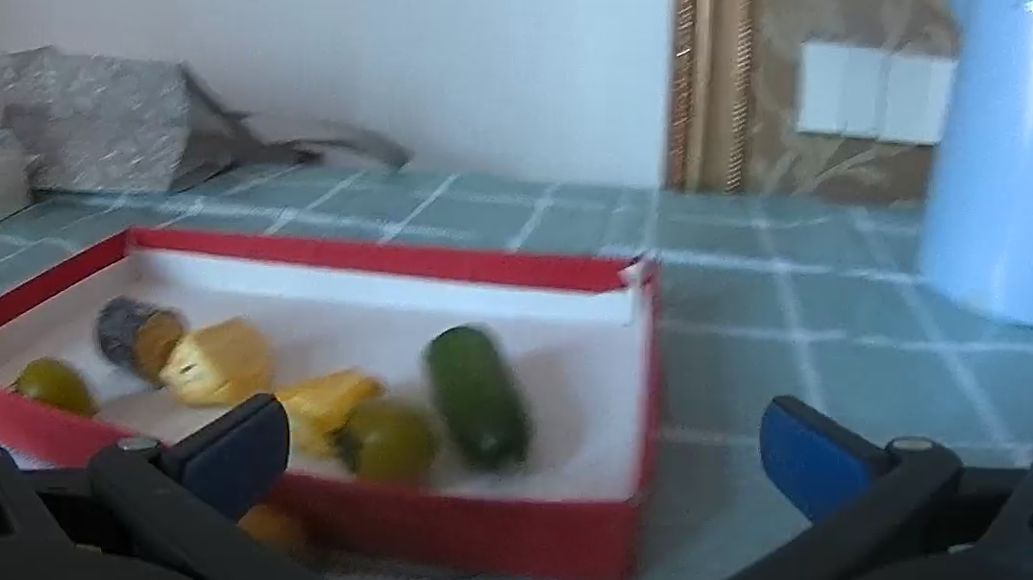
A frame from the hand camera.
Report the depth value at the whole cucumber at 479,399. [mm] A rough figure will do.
252
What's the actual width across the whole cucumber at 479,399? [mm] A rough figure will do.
31
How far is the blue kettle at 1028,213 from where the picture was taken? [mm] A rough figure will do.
371
